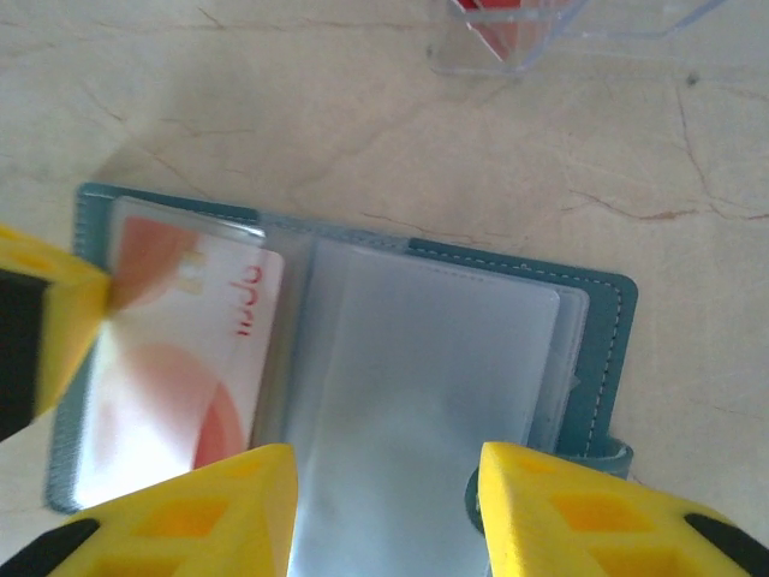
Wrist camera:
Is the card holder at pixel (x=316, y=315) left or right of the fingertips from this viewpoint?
left
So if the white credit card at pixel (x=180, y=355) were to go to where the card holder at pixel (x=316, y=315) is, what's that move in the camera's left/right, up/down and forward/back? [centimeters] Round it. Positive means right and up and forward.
[4, 1, 0]
